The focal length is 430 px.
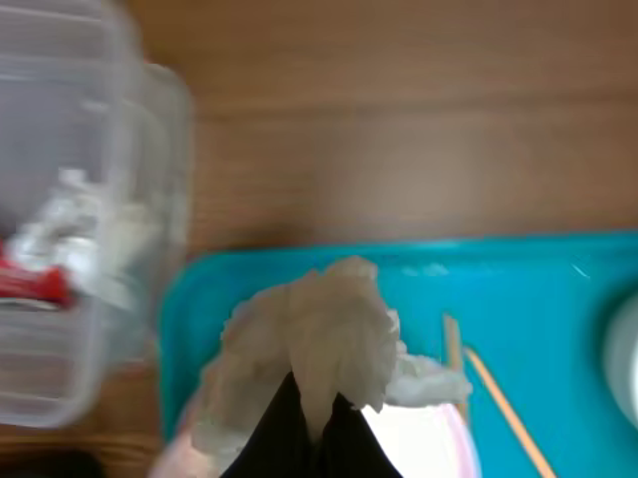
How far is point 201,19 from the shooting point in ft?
0.92

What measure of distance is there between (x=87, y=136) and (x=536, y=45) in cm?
29.5

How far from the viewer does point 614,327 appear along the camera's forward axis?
0.26 metres

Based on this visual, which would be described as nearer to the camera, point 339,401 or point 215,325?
point 339,401

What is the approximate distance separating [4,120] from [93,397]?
0.634 feet

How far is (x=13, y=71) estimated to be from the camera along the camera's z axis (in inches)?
10.96

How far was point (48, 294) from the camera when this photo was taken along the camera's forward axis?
0.27 metres

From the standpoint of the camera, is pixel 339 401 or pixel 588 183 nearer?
pixel 339 401

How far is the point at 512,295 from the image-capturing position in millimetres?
274

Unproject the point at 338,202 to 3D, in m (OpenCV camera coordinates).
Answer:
(0.012, -0.023, 0.277)

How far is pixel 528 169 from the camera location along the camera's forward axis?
27.4cm

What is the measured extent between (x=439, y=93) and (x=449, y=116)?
0.052 feet

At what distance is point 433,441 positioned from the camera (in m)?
0.26

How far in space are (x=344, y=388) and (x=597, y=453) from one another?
28.0 cm

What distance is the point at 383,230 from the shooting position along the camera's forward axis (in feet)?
0.91

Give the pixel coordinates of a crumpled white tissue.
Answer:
[314,333]

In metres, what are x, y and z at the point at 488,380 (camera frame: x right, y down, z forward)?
(0.108, 0.090, 0.274)
